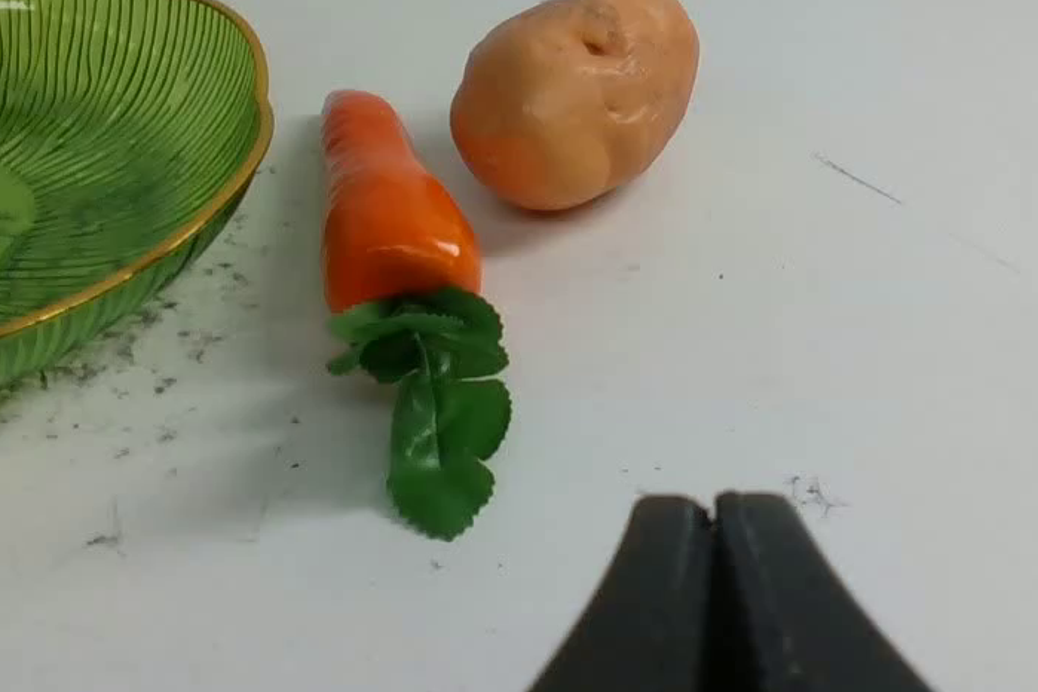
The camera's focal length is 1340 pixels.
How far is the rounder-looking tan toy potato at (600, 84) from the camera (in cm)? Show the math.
Real size ≈ 8.1 cm
Edge pixels: (461, 155), (697, 36)
Size in pixels = √((697 − 461)² + (155 − 36)²) = 264 px
Distance = focal length × real size / size in pixels = 1340 × 8.1 / 264 = 41.1 cm
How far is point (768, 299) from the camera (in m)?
0.397
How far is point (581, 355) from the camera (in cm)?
37.0
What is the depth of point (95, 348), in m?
0.360
